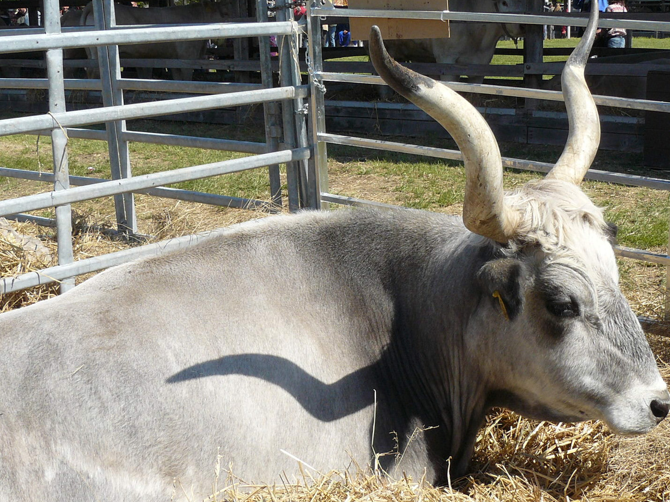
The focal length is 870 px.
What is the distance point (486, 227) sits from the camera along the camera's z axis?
2.95 m

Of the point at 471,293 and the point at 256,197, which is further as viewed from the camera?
the point at 256,197

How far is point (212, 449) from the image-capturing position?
114 inches

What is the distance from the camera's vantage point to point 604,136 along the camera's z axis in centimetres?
989

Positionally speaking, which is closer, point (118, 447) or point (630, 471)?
point (118, 447)

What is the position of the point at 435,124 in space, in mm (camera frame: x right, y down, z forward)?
(1335, -1683, 11469)

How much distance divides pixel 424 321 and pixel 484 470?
67 centimetres

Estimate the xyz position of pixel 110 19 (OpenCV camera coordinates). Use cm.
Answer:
(-156, -162, 612)

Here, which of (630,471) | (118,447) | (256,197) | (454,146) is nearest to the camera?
(118,447)

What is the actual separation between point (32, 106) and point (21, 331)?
13568 millimetres

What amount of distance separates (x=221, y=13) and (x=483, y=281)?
14064 mm

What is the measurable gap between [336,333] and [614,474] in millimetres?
1213

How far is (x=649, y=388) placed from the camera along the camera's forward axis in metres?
2.91

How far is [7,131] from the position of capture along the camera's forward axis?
12.4 ft

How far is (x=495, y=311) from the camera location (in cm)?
310

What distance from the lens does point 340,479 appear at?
2.95 meters

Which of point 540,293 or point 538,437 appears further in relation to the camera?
point 538,437

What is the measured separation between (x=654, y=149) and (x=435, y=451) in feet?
21.3

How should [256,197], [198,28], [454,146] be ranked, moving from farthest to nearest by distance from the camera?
[454,146] > [256,197] > [198,28]

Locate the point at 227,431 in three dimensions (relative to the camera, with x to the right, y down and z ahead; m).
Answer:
(-0.36, 0.61, 2.94)

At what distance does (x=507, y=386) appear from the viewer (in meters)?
3.21

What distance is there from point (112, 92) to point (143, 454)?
390cm

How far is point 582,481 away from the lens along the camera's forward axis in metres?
3.32
